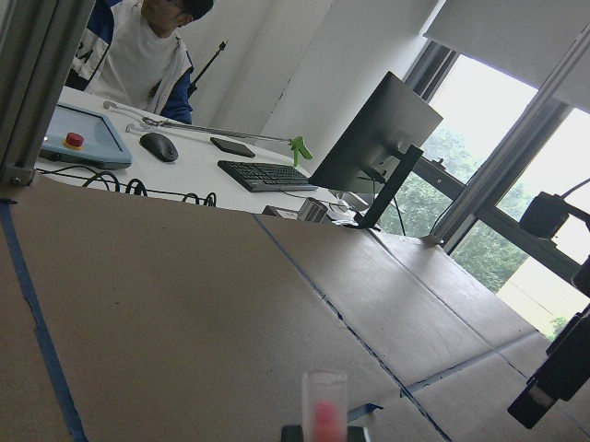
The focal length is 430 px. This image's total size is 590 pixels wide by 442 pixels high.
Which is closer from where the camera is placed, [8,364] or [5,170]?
[8,364]

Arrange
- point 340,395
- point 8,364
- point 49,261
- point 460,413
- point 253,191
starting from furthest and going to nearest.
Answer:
point 253,191
point 460,413
point 49,261
point 8,364
point 340,395

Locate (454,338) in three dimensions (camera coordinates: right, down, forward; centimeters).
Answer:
(29.9, 21.6, 80.5)

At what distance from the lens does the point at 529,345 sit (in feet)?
3.307

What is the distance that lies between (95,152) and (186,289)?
475mm

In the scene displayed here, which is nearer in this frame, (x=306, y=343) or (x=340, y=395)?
(x=340, y=395)

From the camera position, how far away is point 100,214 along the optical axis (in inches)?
20.86

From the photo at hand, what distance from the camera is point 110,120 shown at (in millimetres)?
995

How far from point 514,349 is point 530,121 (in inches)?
26.10

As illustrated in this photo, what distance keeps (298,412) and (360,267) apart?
46.3cm

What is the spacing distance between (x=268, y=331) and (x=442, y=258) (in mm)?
915

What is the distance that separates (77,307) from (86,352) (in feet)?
0.174

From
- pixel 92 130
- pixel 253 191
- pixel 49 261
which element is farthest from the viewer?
pixel 253 191

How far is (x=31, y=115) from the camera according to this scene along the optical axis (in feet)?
1.457

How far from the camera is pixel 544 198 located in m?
0.365

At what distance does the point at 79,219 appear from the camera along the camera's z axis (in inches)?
19.56

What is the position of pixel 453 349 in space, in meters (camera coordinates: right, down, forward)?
(0.278, 0.223, 0.756)

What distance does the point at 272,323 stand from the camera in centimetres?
53.0

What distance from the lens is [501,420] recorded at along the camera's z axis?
629 millimetres

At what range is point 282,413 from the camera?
1.345 ft

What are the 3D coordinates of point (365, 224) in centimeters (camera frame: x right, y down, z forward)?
(20.7, 0.2, 126.5)

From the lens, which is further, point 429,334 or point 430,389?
point 429,334

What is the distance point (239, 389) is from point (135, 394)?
101 millimetres
